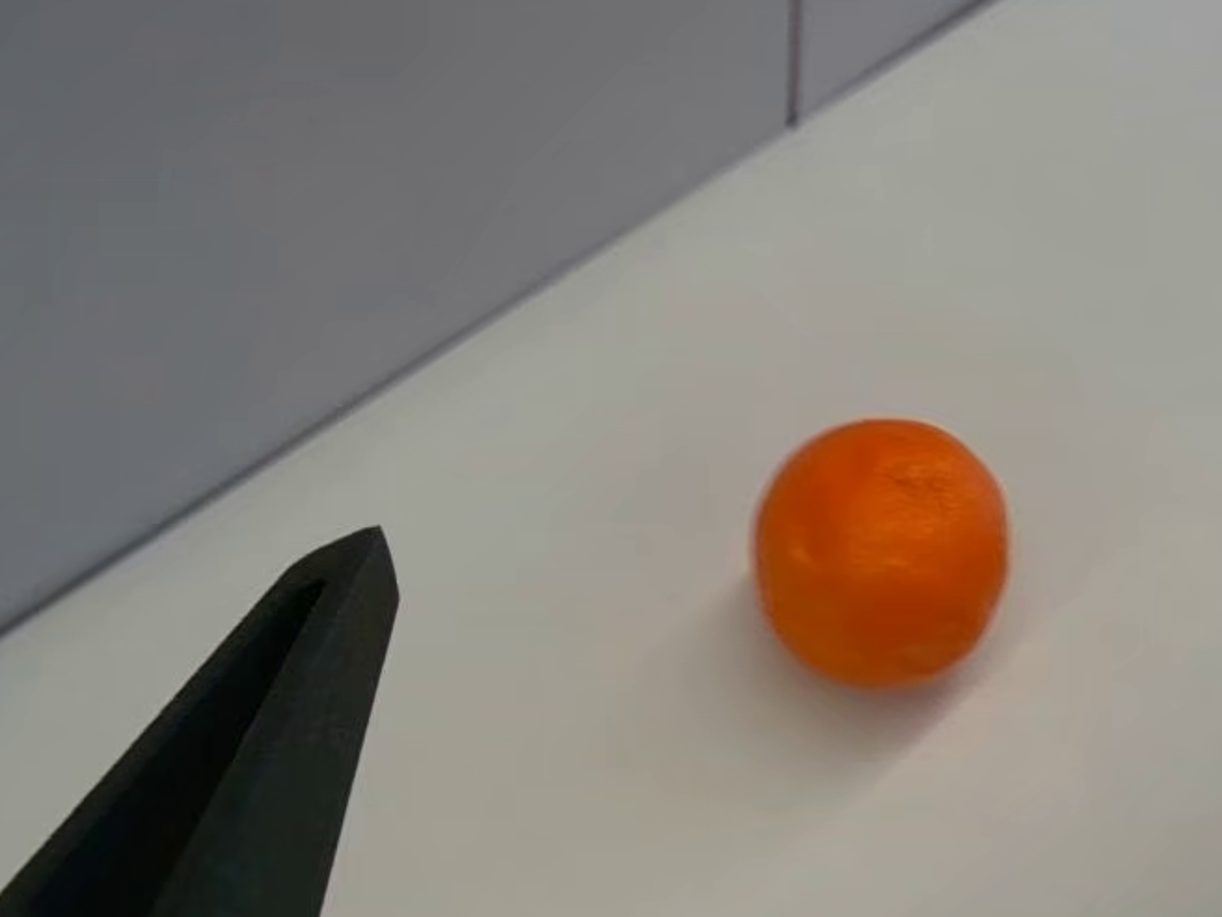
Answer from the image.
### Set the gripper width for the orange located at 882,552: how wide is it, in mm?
Approximately 71 millimeters

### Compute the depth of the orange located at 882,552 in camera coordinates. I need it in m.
Approximately 0.319 meters

